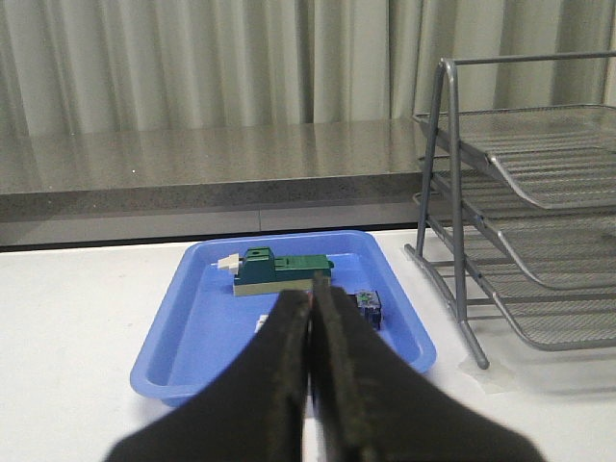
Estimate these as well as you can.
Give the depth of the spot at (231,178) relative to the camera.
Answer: Approximately 751 millimeters
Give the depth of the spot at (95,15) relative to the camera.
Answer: Approximately 1211 millimeters
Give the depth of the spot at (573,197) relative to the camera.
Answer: Approximately 424 millimeters
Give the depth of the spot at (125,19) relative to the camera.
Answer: Approximately 1178 millimeters
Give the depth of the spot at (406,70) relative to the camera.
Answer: Approximately 1264 millimeters
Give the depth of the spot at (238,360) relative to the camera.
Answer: Approximately 86 millimeters
